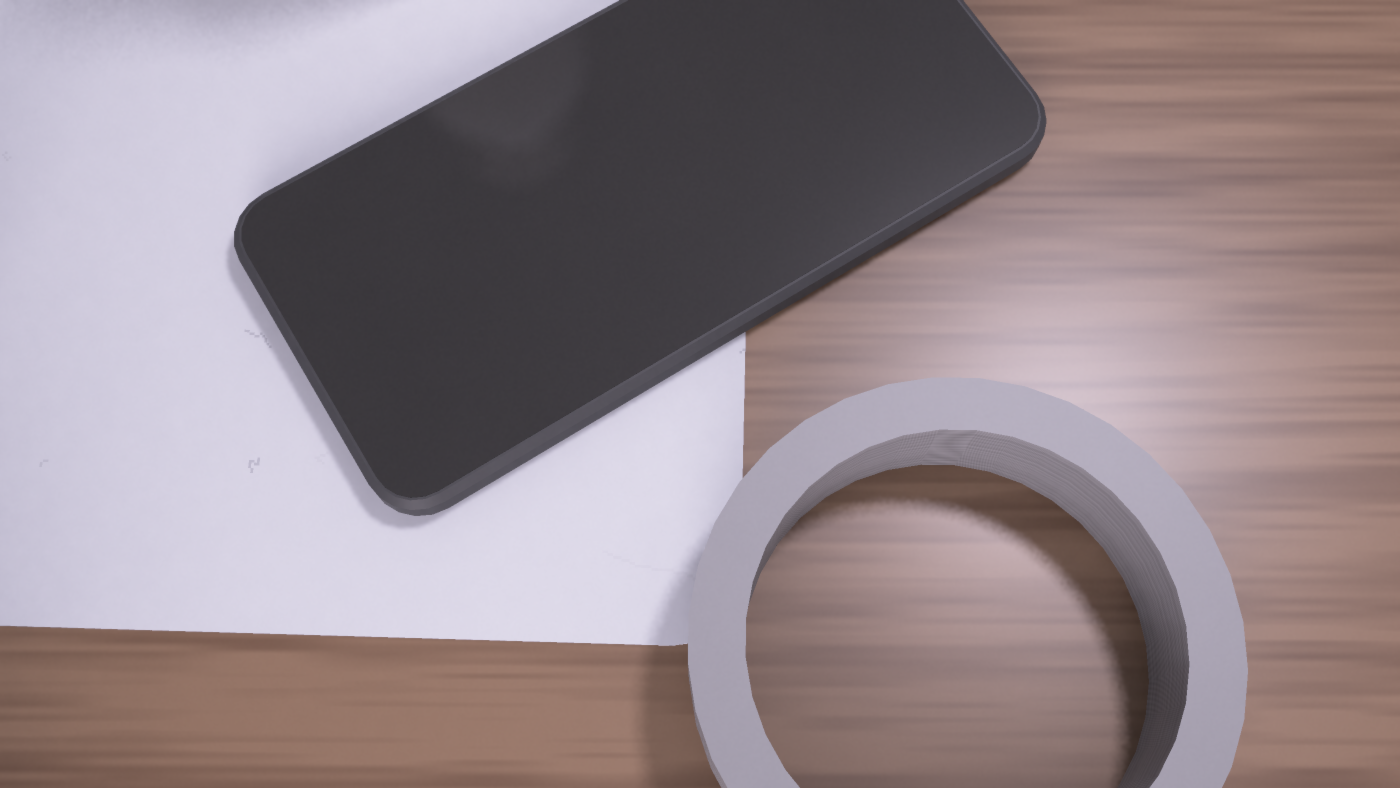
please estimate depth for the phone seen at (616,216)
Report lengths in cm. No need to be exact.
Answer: 30
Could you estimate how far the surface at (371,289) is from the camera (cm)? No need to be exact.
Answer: 29
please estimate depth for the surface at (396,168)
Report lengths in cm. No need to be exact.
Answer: 30
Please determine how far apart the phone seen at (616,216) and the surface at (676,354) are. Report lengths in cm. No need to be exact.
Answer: 3
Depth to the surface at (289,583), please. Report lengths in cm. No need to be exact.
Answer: 28
